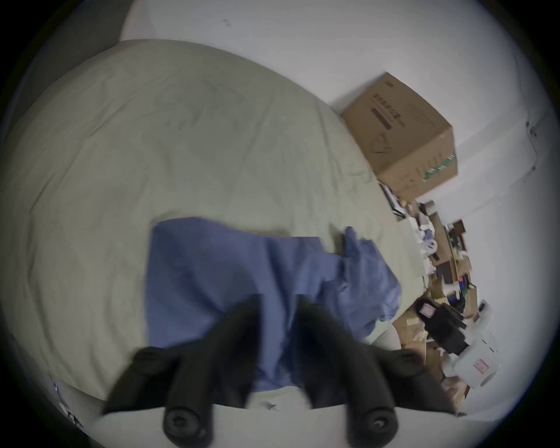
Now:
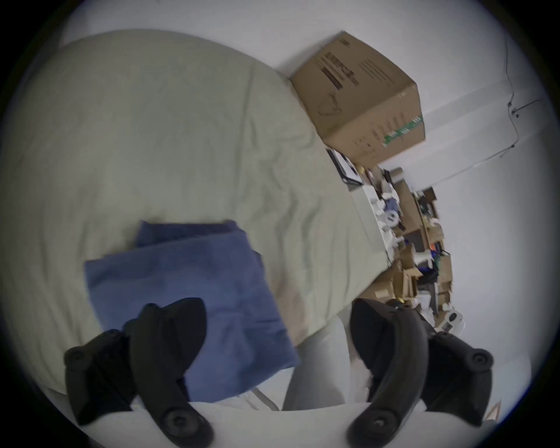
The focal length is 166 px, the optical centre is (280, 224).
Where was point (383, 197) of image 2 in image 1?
[421, 228]
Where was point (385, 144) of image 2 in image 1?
[425, 179]
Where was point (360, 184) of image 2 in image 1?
[404, 216]
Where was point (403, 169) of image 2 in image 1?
[435, 203]
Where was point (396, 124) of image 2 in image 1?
[435, 162]
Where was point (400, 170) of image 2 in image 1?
[432, 203]
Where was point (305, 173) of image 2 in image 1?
[371, 204]
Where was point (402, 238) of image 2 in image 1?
[434, 268]
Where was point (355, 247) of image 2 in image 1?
[404, 269]
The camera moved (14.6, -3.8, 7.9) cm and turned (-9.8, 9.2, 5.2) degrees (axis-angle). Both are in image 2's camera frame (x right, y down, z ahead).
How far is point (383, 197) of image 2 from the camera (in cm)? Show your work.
Same point in image 1: (421, 228)
Lens distortion: too large to triangulate
Depth by eye ≈ 89.6 cm
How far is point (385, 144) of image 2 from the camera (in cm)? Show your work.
Same point in image 1: (425, 179)
Lens distortion: too large to triangulate
Depth by eye ≈ 70.5 cm
